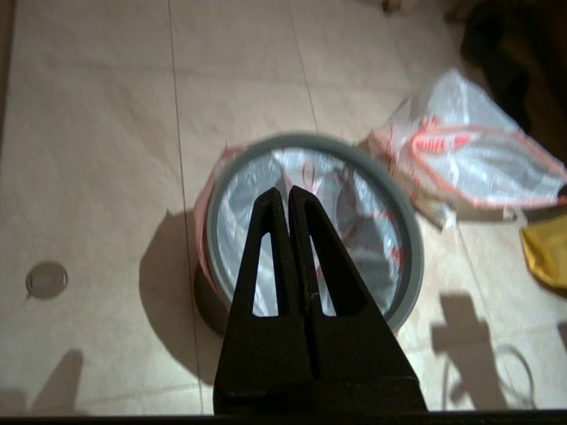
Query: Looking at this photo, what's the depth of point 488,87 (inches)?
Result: 47.7 inches
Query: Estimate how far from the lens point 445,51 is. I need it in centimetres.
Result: 122.6 centimetres
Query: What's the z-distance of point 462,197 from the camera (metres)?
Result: 0.806 metres
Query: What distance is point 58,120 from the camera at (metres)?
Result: 0.671 metres
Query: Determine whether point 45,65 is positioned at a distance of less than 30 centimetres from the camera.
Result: No
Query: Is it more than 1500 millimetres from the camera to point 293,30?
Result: No
